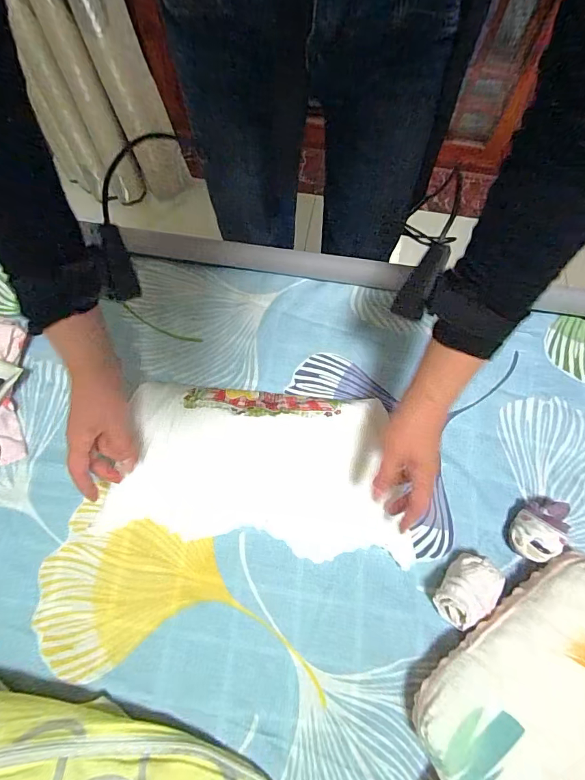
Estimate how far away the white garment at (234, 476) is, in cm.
47.4
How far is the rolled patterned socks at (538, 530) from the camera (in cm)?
46.4
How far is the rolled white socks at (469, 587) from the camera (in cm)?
44.2
